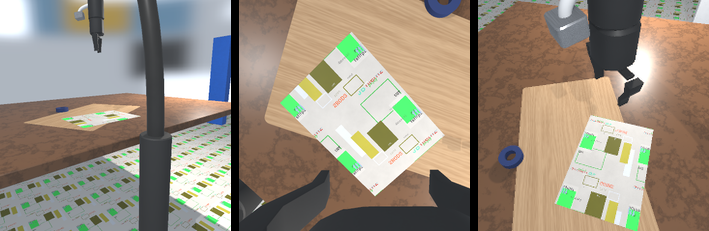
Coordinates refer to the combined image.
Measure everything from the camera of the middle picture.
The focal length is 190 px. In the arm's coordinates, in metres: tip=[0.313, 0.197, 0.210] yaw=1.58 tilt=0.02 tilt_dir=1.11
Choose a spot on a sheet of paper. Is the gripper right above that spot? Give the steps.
Sheet of paper: at (362, 115)
Going straight down, the gripper lands at: (367, 116)
Error right in the picture ~ -0.010 m
Error up in the picture ~ 0.002 m
Picture right, in the arm's axes = (cos(yaw), sin(yaw)) = (cos(1.58), sin(1.58)) = (-0.009, 1.000)
Picture up, in the arm's axes = (-sin(yaw), cos(yaw)) = (-1.000, -0.009)
Move = error right * picture right + error up * picture up = -0.010 * (-0.009, 1.000) + 0.002 * (-1.000, -0.009) = (-0.002, -0.010) m
New position = tip + move = (0.313, 0.197) + (-0.002, -0.010) = (0.311, 0.187) m
Length of the move = sqrt((-0.002)**2 + (-0.010)**2) = 0.010 m
Lined up (within 0.02 m)? 0.010 < 0.02, so yes
